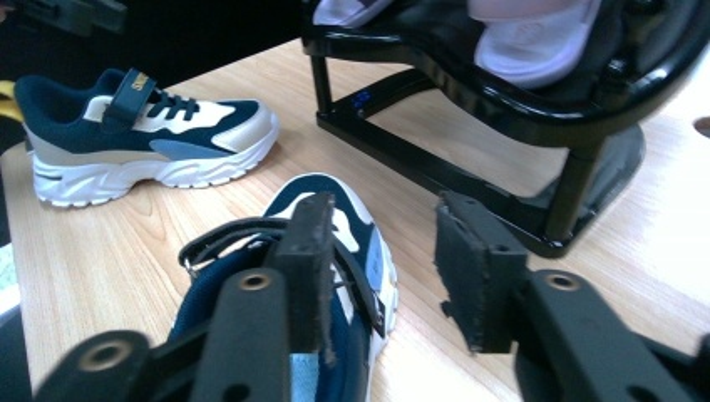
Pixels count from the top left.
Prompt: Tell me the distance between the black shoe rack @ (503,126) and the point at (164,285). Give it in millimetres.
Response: 241 millimetres

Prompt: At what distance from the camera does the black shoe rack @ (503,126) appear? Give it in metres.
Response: 0.193 metres

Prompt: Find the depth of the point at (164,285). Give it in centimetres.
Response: 25.3 centimetres

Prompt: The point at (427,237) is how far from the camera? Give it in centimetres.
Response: 26.1 centimetres

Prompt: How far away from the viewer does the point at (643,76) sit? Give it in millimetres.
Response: 166 millimetres

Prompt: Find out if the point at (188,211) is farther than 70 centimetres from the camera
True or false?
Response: false

